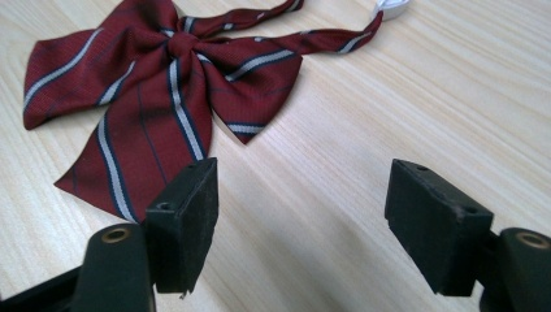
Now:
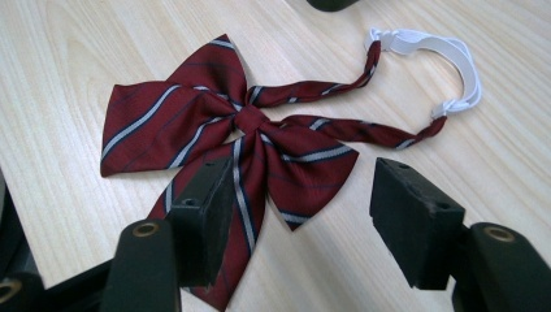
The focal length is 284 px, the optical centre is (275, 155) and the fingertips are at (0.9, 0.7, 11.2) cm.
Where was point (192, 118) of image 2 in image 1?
[124, 56]
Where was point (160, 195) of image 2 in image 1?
[92, 133]
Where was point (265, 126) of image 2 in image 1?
[200, 45]
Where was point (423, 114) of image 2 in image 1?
[361, 21]
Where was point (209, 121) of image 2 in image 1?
[143, 56]
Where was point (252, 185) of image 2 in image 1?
[194, 103]
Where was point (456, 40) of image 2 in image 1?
out of view
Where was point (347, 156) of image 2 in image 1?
[291, 59]
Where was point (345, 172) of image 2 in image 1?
[291, 74]
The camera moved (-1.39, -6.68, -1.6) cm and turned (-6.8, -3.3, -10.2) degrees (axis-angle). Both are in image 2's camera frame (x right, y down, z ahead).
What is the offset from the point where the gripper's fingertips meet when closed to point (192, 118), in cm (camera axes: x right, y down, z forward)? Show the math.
Match in image 1: (124, 56)
Lens distortion: small
Corrected for the turn = (124, 56) rotated by (6.8, 3.3, 10.2) degrees = (160, -5)
Disparity in y = -5 - 118 = -123 px
Pixels from centre = -5 - 155 = -160 px
Depth = (focal length · move down - pixels from centre · move ahead) / disparity = (284 · (-6.68) - (-160) · (-1.6)) / (-123) = (-1897.12 - 256) / (-123) = -2153.12 / (-123) = 17.5 cm
Right of the camera = (x - centre x) · depth / focal length = (192 - 275) · 17.5 / 284 = -5.1 cm
Down from the camera = (y - centre y) · depth / focal length = (118 - 155) · 17.5 / 284 = -2.3 cm
Offset = (right, down, depth) - fingertips = (-5.1, -2.3, 17.5) - (0.9, 0.7, 11.2) = (-6.0, -3.0, 6.3) cm
Would the fingertips close on that exact spot? no
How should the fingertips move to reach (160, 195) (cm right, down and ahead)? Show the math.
Match in image 1: (92, 133)
Lens distortion: small
Corrected for the turn = (92, 133) rotated by (6.8, 3.3, 10.2) degrees = (120, 70)
Disparity in y = 70 - 195 = -125 px
Pixels from centre = 70 - 155 = -85 px
Depth = (focal length · move down - pixels from centre · move ahead) / disparity = (284 · (-6.68) - (-85) · (-1.6)) / (-125) = (-1897.12 - 136) / (-125) = -2033.12 / (-125) = 16.3 cm
Right of the camera = (x - centre x) · depth / focal length = (160 - 275) · 16.3 / 284 = -6.6 cm
Down from the camera = (y - centre y) · depth / focal length = (195 - 155) · 16.3 / 284 = 2.3 cm
Offset = (right, down, depth) - fingertips = (-6.6, 2.3, 16.3) - (0.9, 0.7, 11.2) = (-7.5, 1.6, 5.1) cm
Would the fingertips close on that exact spot? no
